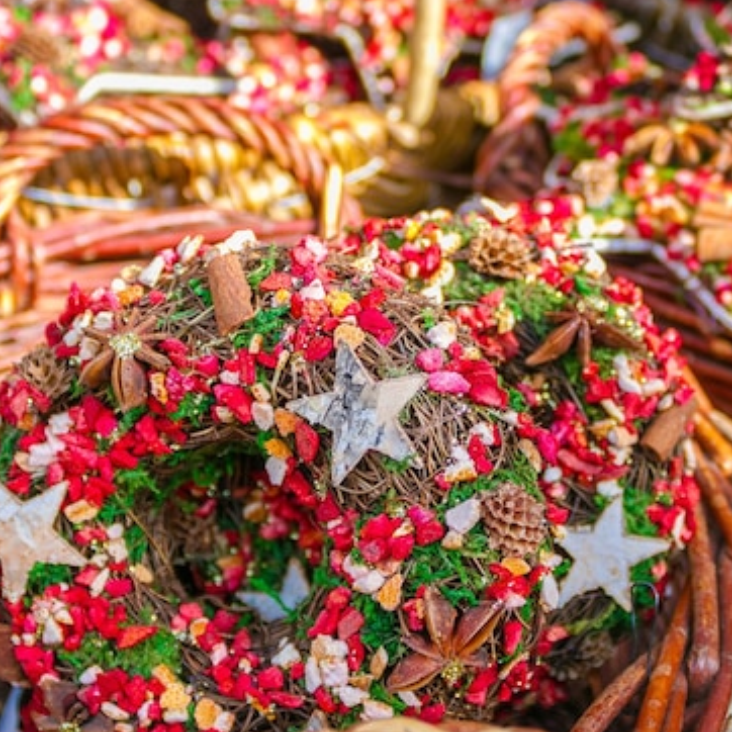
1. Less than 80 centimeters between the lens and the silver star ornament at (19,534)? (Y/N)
Y.
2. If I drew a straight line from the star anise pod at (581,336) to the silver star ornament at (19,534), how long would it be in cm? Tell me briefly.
About 18.7 centimeters, straight-line.
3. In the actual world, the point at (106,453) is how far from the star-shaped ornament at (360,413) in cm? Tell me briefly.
About 8.3 centimeters, straight-line.
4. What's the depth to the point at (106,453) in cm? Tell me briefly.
51.5 centimeters, roughly.
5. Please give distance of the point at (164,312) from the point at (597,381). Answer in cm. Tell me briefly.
14.2 centimeters
